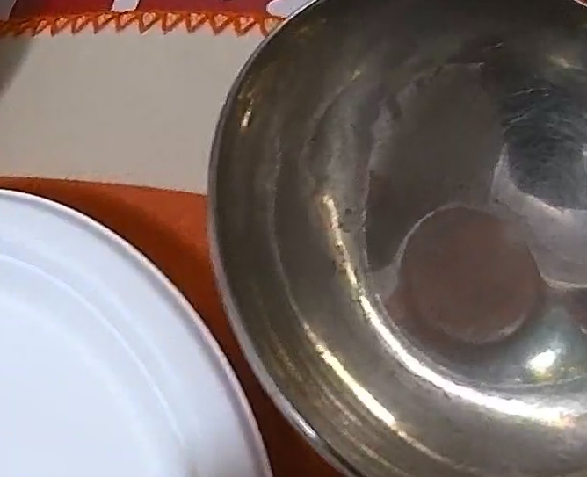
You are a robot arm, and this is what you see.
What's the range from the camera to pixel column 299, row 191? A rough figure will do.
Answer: Pixel column 299, row 191 sits about 10 centimeters away.
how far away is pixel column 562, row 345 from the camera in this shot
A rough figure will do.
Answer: Around 10 centimeters.
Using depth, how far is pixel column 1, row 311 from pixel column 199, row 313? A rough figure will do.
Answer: My estimate is 6 centimeters.
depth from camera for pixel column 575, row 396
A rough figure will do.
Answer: 10 centimeters, roughly.
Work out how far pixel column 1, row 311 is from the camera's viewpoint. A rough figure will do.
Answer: Close to 14 centimeters.
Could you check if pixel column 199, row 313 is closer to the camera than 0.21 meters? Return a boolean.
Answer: true
